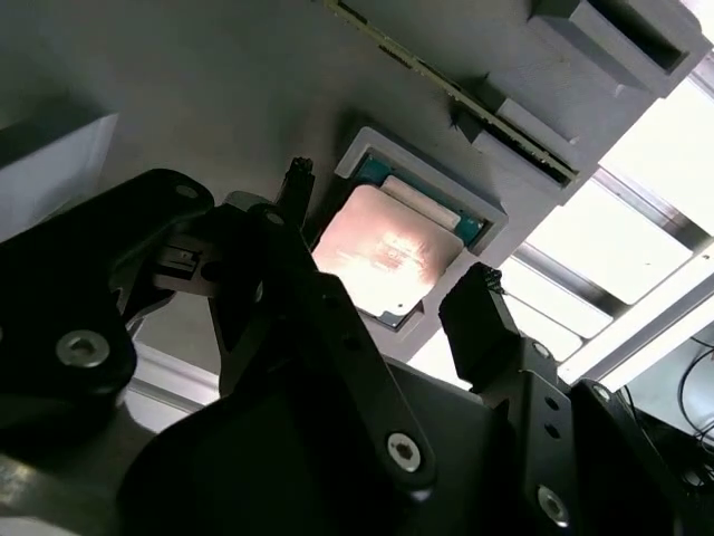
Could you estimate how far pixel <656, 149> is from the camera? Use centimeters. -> approx. 15.0 cm
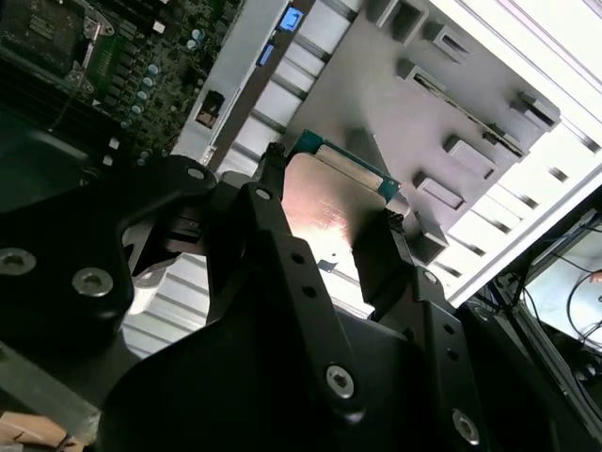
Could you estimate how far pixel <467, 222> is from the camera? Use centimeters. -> approx. 43.2 cm
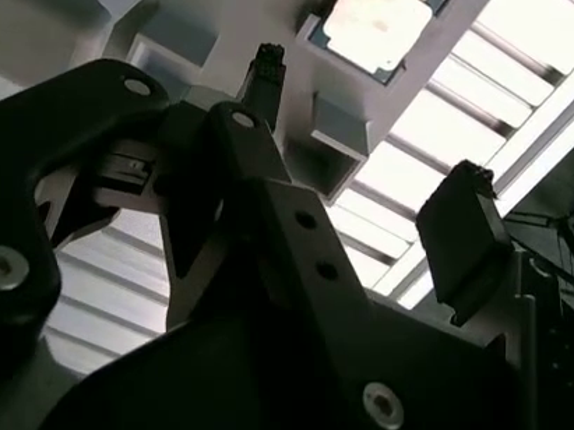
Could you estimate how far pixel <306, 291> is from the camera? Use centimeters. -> approx. 7.4 cm
